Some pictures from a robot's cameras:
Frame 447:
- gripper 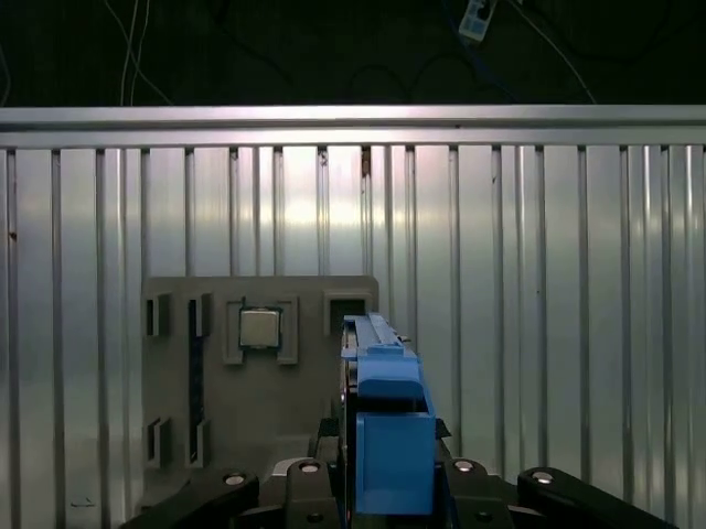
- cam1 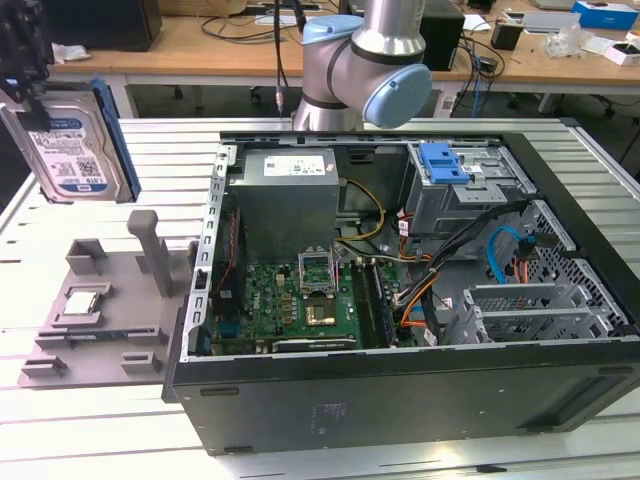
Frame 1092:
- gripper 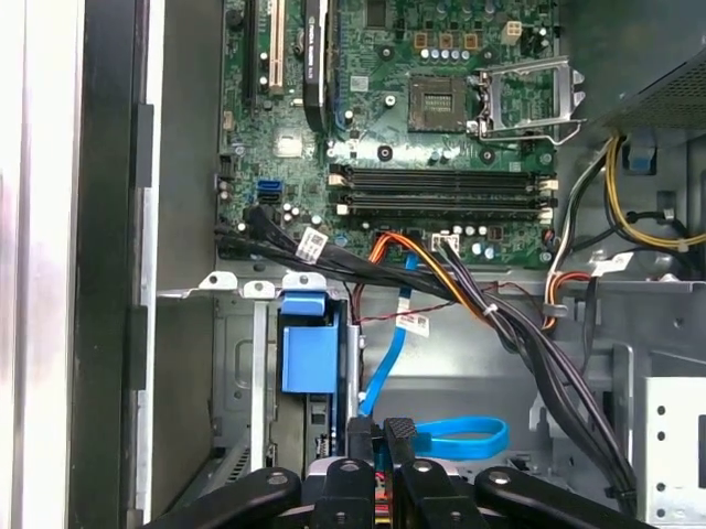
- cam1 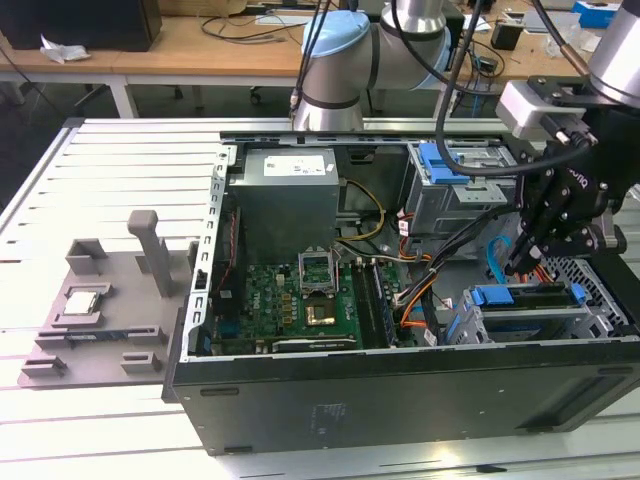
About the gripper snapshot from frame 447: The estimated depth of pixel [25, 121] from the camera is 15.2 inches.
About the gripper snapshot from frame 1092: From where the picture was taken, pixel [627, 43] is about 9.8 inches away.
